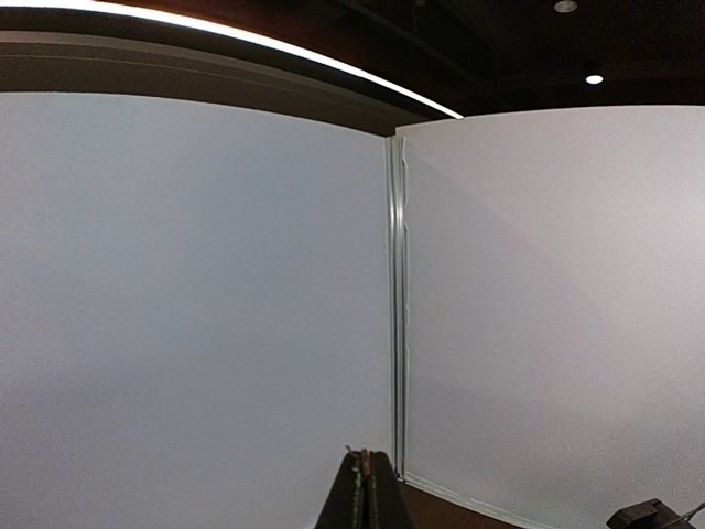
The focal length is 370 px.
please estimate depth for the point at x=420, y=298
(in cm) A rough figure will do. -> About 92 cm.
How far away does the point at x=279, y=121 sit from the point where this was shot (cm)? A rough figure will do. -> Depth: 65 cm.
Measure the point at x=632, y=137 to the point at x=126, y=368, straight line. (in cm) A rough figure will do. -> My estimate is 96 cm.
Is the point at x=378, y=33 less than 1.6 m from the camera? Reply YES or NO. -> NO
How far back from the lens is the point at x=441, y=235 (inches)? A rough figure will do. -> The camera is 34 in from the point at x=441, y=235.
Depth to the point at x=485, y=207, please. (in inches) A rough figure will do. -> Maybe 30 in.
